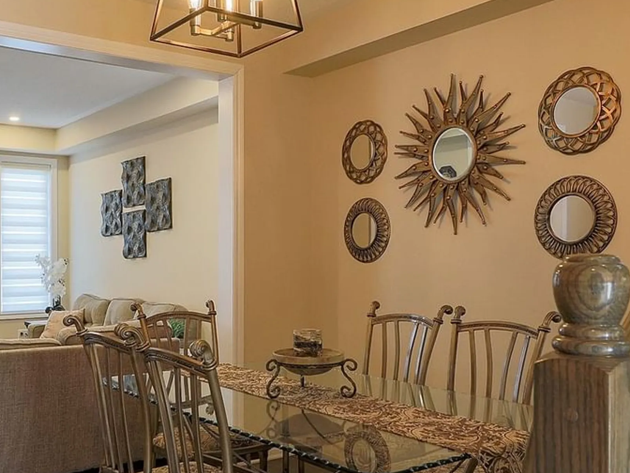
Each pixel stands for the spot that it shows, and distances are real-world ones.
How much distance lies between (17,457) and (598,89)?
3.38m

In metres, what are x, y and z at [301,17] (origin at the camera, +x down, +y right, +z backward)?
(-1.34, -0.11, -4.49)

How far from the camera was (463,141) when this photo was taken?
3.97m

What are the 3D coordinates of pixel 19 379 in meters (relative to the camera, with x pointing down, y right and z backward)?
(0.76, -1.58, -3.52)

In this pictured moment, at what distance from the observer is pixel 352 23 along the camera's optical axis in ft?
13.9

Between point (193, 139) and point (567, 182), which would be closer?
point (567, 182)

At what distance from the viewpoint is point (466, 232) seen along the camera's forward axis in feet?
13.0

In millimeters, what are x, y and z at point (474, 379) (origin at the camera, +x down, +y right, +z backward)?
(583, 619, -2970)

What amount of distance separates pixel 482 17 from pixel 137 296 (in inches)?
166

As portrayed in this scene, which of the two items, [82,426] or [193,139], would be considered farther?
[193,139]

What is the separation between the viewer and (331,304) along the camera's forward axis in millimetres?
4685

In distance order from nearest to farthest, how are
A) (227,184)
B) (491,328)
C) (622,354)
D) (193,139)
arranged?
(622,354)
(491,328)
(227,184)
(193,139)

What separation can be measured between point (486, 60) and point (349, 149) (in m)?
1.02

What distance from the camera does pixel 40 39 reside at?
354 centimetres

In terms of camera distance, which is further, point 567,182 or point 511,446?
point 567,182

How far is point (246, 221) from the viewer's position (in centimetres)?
446

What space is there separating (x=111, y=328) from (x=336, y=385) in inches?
70.4

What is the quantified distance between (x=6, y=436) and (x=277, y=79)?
9.05 ft

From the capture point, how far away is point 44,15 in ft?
11.7

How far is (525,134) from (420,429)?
1973 mm

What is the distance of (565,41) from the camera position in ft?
11.9

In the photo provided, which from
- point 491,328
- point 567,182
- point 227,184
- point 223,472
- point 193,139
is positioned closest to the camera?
point 223,472

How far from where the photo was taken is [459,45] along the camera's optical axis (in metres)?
4.03
